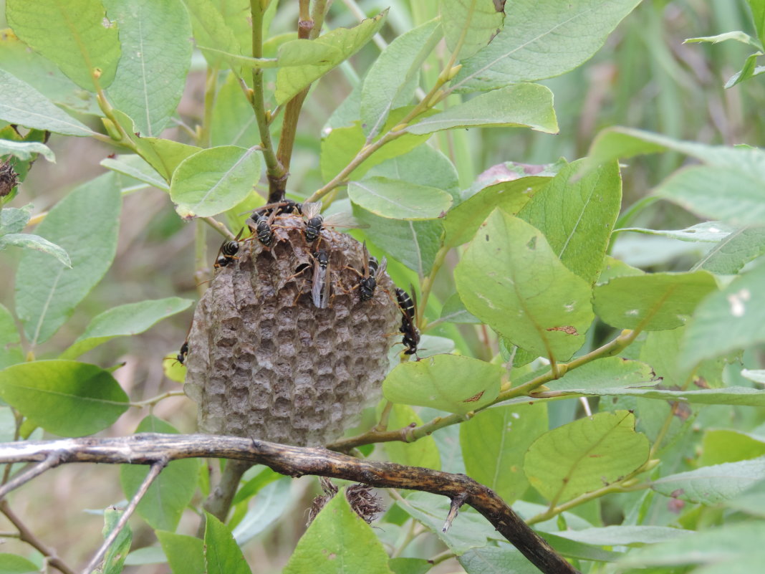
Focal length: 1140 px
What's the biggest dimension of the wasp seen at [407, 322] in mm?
18
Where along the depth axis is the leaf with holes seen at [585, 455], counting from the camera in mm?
288
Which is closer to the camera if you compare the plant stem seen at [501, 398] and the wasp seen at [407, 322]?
plant stem
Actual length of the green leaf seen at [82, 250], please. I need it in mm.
53
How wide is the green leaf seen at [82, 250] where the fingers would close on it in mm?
23
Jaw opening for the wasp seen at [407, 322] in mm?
4
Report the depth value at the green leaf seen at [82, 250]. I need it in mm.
328
